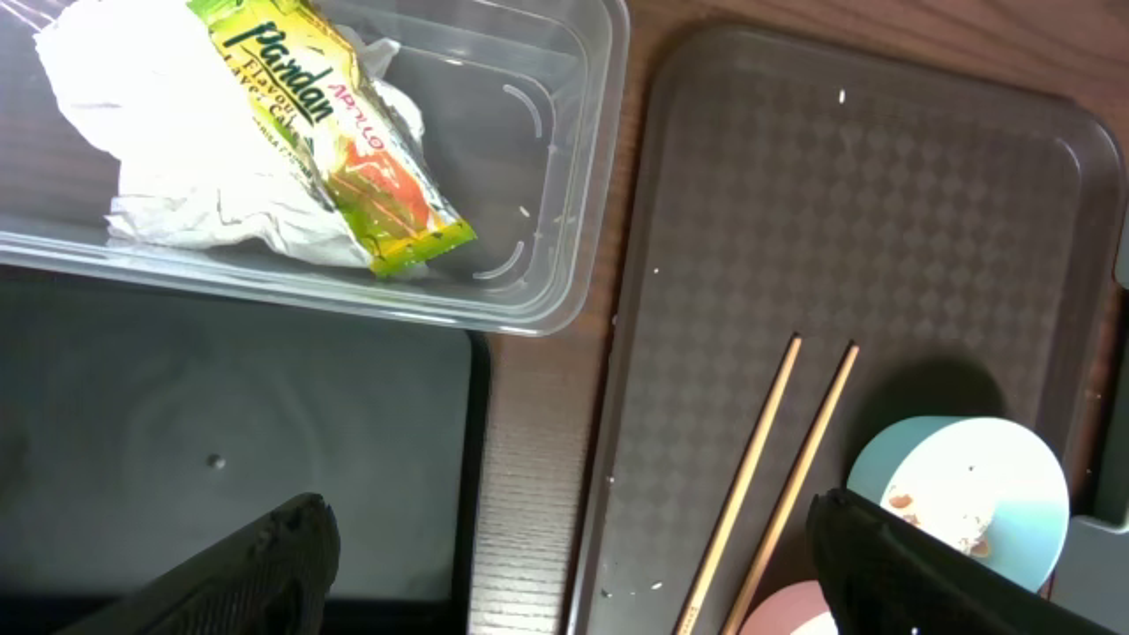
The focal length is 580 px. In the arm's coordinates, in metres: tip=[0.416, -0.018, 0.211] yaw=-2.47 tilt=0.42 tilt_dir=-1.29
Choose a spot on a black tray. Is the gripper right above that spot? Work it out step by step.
Black tray: pixel (879, 196)
Where the gripper would land: (498, 355)
Offset right in the picture: about 0.219 m
Offset up in the picture: about 0.093 m
Picture right, in the arm's axes = (cos(yaw), sin(yaw)) = (cos(-2.47), sin(-2.47)) = (-0.783, -0.622)
Picture up, in the arm's axes = (-sin(yaw), cos(yaw)) = (0.622, -0.783)
Move = offset right * picture right + offset up * picture up = 0.219 * (-0.783, -0.622) + 0.093 * (0.622, -0.783) = (-0.114, -0.209) m
Target = tip + move = (0.416, -0.018) + (-0.114, -0.209) = (0.302, -0.227) m
Distance to move = sqrt((-0.114)^2 + (-0.209)^2) = 0.238 m
Lined up (within 0.02 m)? 0.238 >= 0.02, so no
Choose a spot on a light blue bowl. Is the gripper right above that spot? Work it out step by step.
Light blue bowl: pixel (930, 443)
Where the gripper would land: (498, 355)
Offset right in the picture: about 0.251 m
Offset up in the picture: about -0.052 m
Picture right, in the arm's axes = (cos(yaw), sin(yaw)) = (cos(-2.47), sin(-2.47)) = (-0.783, -0.622)
Picture up, in the arm's axes = (-sin(yaw), cos(yaw)) = (0.622, -0.783)
Move = offset right * picture right + offset up * picture up = 0.251 * (-0.783, -0.622) + (-0.052) * (0.622, -0.783) = (-0.229, -0.115) m
Target = tip + move = (0.416, -0.018) + (-0.229, -0.115) = (0.187, -0.133) m
Distance to move = sqrt((-0.229)^2 + (-0.115)^2) = 0.256 m
Lined up (within 0.02 m)? 0.256 >= 0.02, so no
